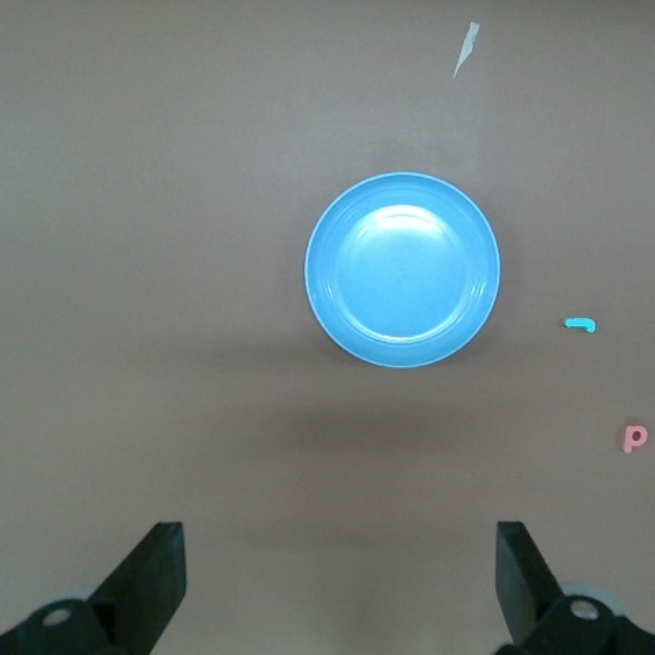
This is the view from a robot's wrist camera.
Q: Report the distance the blue plate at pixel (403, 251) lies ahead of the fingertips along the gripper's heading.
A. 116.9 cm
B. 67.8 cm
C. 39.3 cm
A: C
Q: How should I move — left/right, up/down — so the gripper aims at the blue plate?
A. left 3.8 cm, up 11.2 cm
B. left 3.8 cm, down 11.2 cm
C. right 3.8 cm, down 11.2 cm
D. right 3.8 cm, up 11.2 cm
A: D
